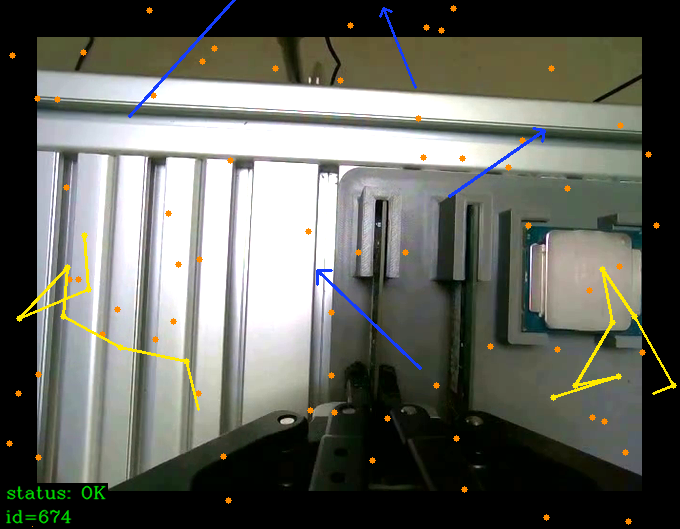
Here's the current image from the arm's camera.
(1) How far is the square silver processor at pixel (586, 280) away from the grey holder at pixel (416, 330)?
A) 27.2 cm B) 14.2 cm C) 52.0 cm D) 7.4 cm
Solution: D
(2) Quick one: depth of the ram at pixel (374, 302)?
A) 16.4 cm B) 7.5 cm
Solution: A
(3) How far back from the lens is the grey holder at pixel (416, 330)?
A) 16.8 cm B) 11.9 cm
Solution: A
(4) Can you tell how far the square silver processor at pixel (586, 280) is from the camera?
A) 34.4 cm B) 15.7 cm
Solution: B
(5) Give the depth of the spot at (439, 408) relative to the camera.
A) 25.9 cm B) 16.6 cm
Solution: B
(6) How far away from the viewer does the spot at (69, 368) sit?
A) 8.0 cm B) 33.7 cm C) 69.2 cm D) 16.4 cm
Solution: D
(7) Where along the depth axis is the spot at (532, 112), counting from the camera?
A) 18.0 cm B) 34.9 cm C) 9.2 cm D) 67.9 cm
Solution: A
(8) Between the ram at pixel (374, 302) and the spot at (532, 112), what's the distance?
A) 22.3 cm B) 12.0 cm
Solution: B
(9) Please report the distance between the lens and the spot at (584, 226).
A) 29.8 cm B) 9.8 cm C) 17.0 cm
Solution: C
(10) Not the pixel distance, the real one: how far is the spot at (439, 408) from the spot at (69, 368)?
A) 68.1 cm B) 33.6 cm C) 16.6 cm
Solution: C
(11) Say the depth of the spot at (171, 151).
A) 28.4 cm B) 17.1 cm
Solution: B
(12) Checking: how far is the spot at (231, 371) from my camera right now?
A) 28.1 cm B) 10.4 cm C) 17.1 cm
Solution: C
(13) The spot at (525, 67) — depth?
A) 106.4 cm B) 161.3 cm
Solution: A
